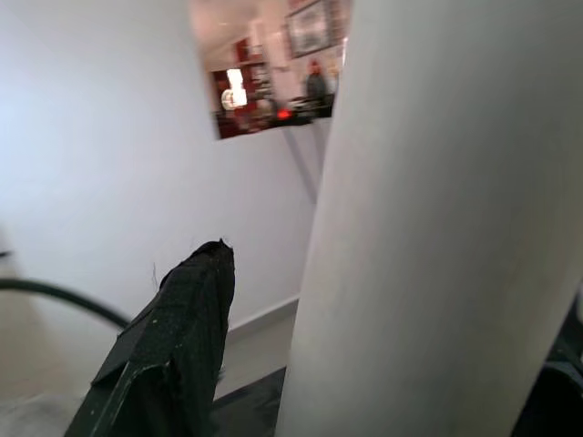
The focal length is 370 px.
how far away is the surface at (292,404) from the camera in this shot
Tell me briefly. Roughly 74 mm from the viewpoint.
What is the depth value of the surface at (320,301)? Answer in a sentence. That's 67 mm.
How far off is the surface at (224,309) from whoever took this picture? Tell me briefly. Roughly 90 mm.
